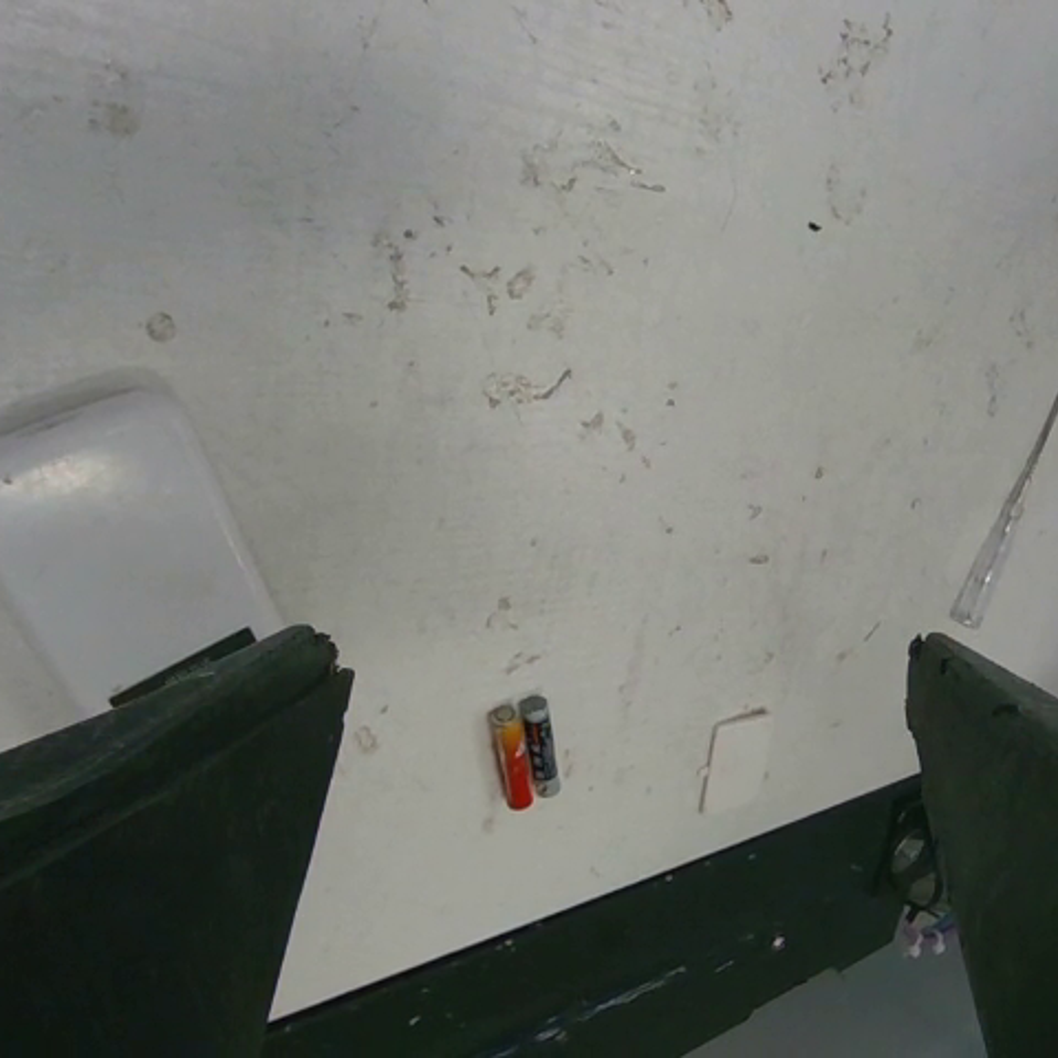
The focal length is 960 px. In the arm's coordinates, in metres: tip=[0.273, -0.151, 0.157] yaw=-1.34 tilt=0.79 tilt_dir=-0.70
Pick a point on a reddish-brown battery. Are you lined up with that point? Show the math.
Reddish-brown battery: at (503, 717)
Spot straight below the gripper: (284, 413)
Error right in the picture ~ 0.059 m
Error up in the picture ~ -0.126 m
Picture right, in the arm's axes = (cos(yaw), sin(yaw)) = (cos(-1.34), sin(-1.34)) = (0.229, -0.973)
Picture up, in the arm's axes = (-sin(yaw), cos(yaw)) = (0.973, 0.229)
Move = error right * picture right + error up * picture up = 0.059 * (0.229, -0.973) + (-0.126) * (0.973, 0.229) = (-0.109, -0.086) m
Target = tip + move = (0.273, -0.151) + (-0.109, -0.086) = (0.164, -0.237) m
Length of the move = sqrt((-0.109)**2 + (-0.086)**2) = 0.139 m
Lined up (within 0.02 m)? 0.139 >= 0.02, so no
